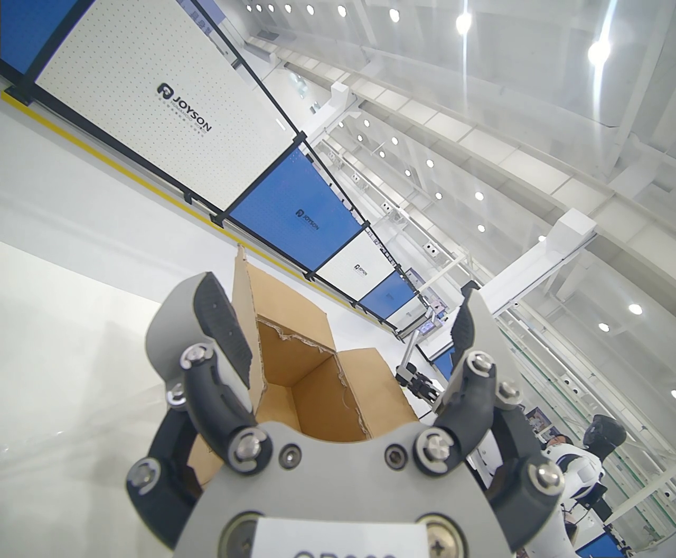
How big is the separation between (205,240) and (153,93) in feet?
3.368

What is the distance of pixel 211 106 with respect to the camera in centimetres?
176.9

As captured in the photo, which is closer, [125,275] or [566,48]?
[125,275]

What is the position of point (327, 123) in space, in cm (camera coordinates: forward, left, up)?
(914.0, 65.0, 572.1)

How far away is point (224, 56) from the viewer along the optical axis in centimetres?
160.6

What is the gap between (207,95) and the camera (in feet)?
5.619

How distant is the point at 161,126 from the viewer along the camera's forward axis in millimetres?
1712

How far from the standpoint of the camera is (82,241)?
1099 mm

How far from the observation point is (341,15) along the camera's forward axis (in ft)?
25.483

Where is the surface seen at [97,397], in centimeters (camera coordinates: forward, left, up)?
(30.8, 32.5, -15.4)

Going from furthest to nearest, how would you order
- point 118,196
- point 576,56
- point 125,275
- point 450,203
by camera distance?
point 450,203 > point 576,56 > point 118,196 > point 125,275

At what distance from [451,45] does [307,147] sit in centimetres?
751.2

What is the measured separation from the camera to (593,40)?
13.753ft

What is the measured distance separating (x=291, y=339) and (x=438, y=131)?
32.703 feet

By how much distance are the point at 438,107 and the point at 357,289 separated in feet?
26.115

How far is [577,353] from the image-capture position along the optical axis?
790.5 centimetres

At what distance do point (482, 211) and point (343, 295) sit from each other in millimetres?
7036

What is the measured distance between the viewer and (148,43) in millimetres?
1377

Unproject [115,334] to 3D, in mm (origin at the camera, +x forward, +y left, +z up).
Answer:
(379, 362, -86)

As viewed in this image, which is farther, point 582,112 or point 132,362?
point 582,112

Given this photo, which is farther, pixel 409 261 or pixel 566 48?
pixel 409 261

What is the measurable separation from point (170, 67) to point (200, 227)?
1092mm

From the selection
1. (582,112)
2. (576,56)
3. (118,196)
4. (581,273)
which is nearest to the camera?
(118,196)
